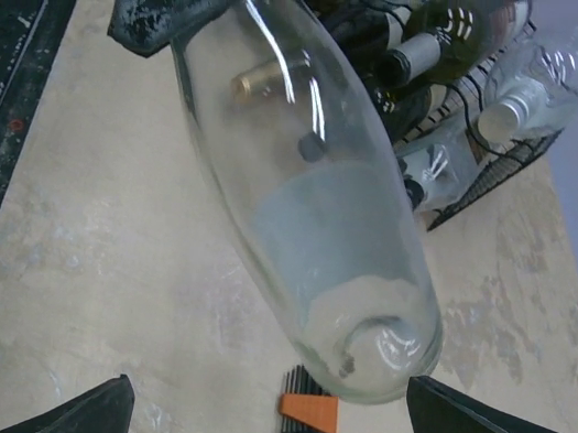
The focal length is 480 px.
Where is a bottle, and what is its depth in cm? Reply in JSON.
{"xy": [545, 74], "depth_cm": 43.1}
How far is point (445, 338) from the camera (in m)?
0.488
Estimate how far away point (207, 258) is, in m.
0.388
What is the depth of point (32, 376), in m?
0.293
